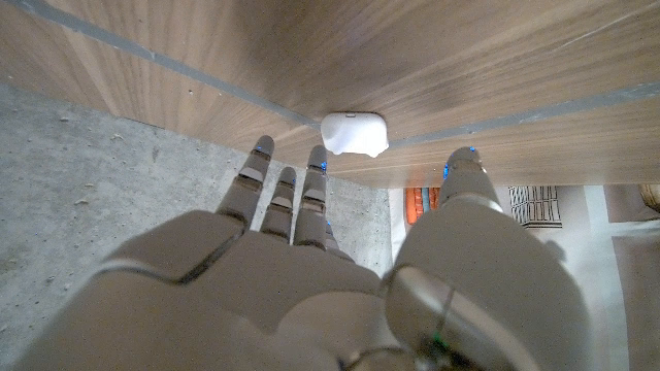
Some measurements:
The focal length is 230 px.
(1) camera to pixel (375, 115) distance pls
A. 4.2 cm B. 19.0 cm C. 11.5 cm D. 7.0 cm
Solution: B
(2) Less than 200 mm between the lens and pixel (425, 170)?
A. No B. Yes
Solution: A
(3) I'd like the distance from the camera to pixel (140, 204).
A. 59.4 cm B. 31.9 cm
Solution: B
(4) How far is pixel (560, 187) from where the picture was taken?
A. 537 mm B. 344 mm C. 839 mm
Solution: B
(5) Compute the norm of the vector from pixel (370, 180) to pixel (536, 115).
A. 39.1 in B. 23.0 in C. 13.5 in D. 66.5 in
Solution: C
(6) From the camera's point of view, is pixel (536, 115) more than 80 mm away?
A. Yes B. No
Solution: A
